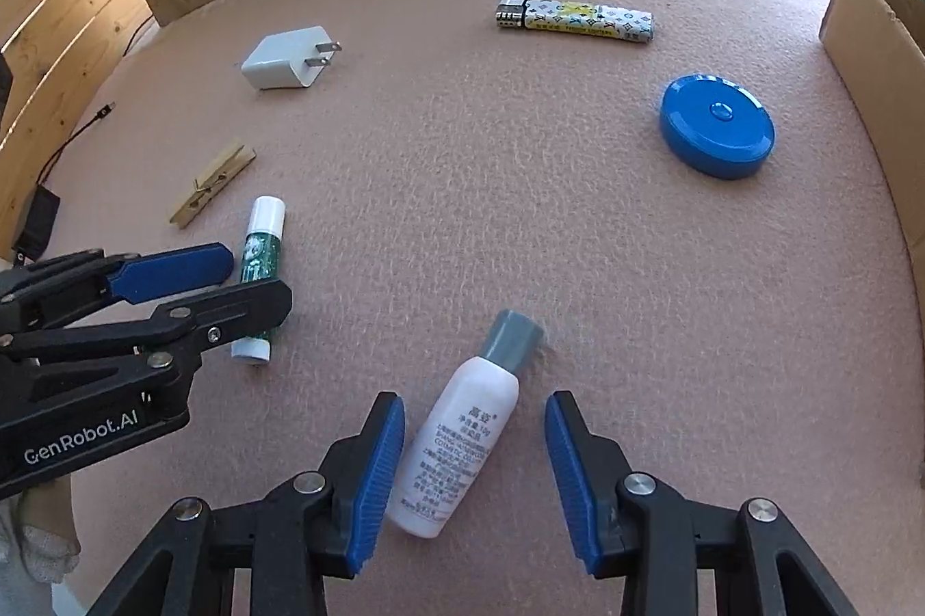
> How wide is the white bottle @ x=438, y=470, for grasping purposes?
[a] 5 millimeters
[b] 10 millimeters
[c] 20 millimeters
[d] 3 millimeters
c
